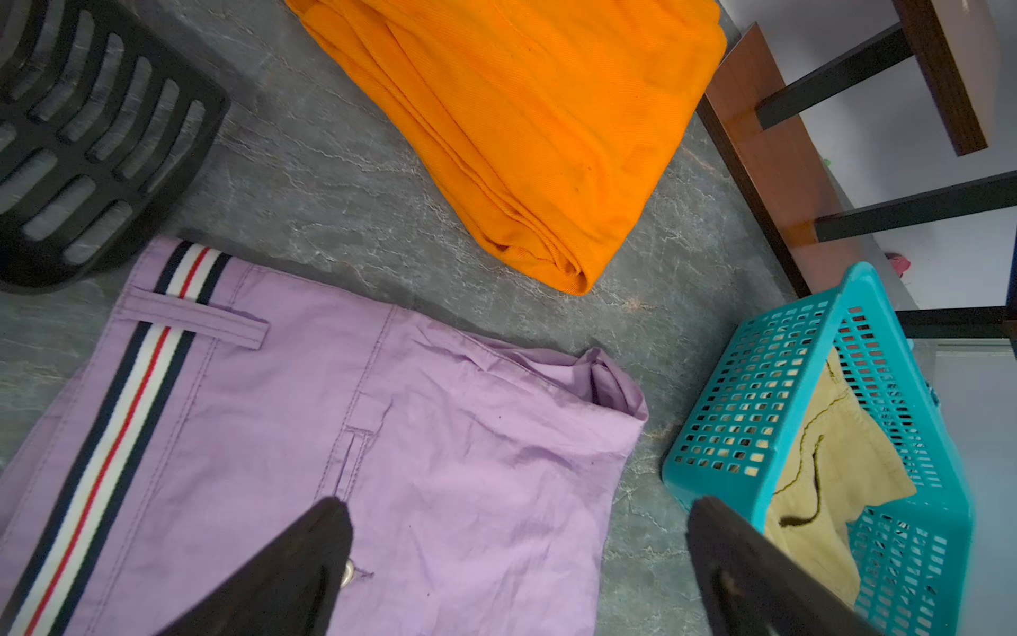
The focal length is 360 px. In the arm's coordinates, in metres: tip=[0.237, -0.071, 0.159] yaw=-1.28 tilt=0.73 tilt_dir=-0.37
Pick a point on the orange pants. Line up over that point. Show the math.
Orange pants: pixel (522, 122)
Where the gripper would land: (404, 425)
Error right in the image ≈ 0.071 m
Error up in the image ≈ 0.182 m
Image right, in the arm's axes = (cos(yaw), sin(yaw)) = (cos(-1.28), sin(-1.28)) = (0.287, -0.958)
Image up, in the arm's axes = (-sin(yaw), cos(yaw)) = (0.958, 0.287)
Move = error right * image right + error up * image up = 0.071 * (0.287, -0.958) + 0.182 * (0.958, 0.287) = (0.195, -0.016) m
New position = tip + move = (0.237, -0.071) + (0.195, -0.016) = (0.432, -0.087) m
Distance to move = sqrt(0.195^2 + (-0.016)^2) = 0.196 m
Already lined up (within 0.02 m)? 0.196 >= 0.02, so no
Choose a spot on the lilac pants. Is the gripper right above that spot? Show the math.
Lilac pants: pixel (330, 441)
Where the gripper would land: (404, 425)
Error right in the image ≈ -0.039 m
Error up in the image ≈ -0.004 m
Image right, in the arm's axes = (cos(yaw), sin(yaw)) = (cos(-1.28), sin(-1.28)) = (0.287, -0.958)
Image up, in the arm's axes = (-sin(yaw), cos(yaw)) = (0.958, 0.287)
Move = error right * image right + error up * image up = -0.039 * (0.287, -0.958) + (-0.004) * (0.958, 0.287) = (-0.015, 0.036) m
New position = tip + move = (0.237, -0.071) + (-0.015, 0.036) = (0.222, -0.035) m
Distance to move = sqrt((-0.015)^2 + 0.036^2) = 0.039 m
Lined up (within 0.02 m)? 0.039 >= 0.02, so no
